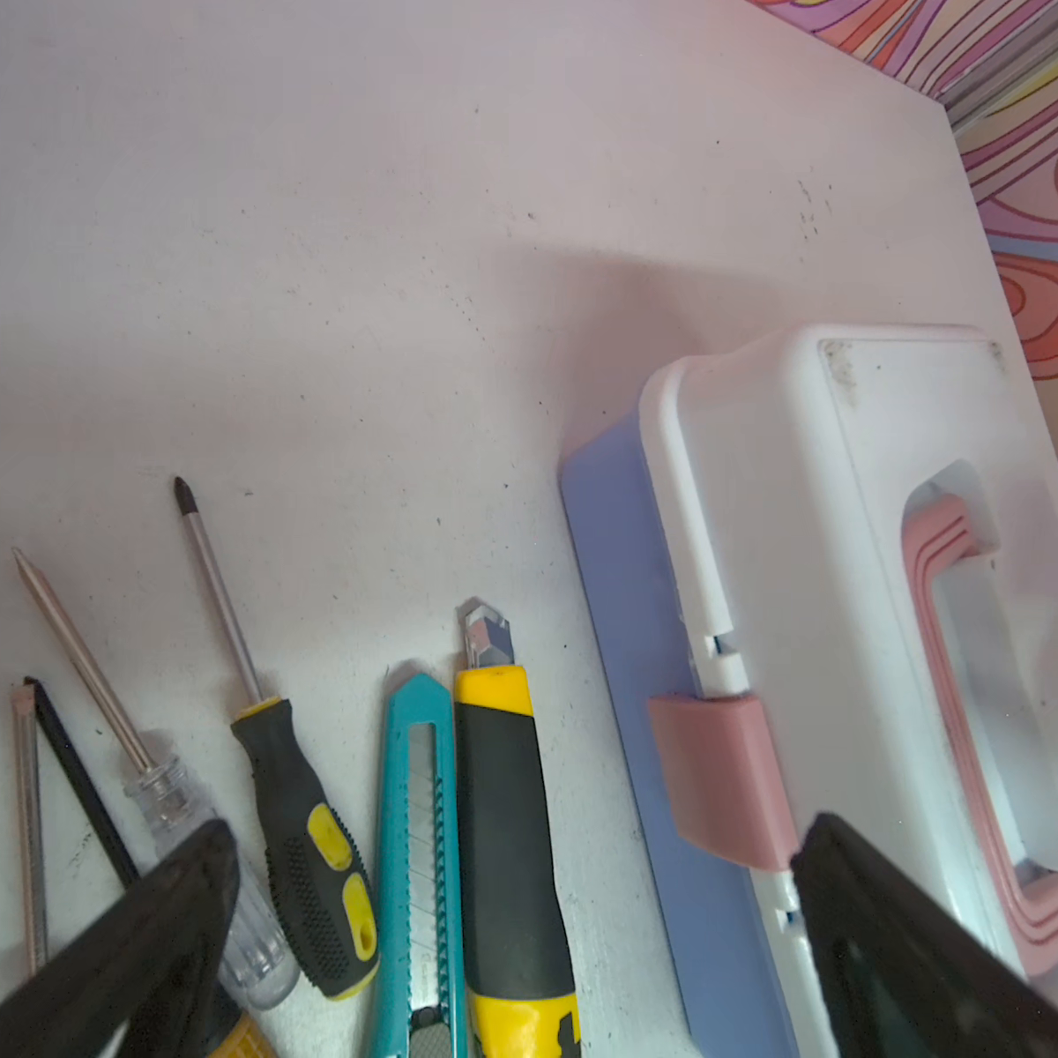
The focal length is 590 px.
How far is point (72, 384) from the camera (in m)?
0.19
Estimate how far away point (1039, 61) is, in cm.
59.7
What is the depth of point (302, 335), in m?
0.23
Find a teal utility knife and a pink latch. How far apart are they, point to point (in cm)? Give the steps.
Teal utility knife: at (417, 1008), depth ≈ 18.9 cm
Pink latch: at (723, 780), depth ≈ 18.7 cm
Difference in the image plane ≈ 11.9 cm
Depth difference = 18.9 − 18.7 = 0.2 cm
Straight-line distance = √(difference in the image plane² + depth difference²) = √(11.9² + 0.2²) = 11.9 cm
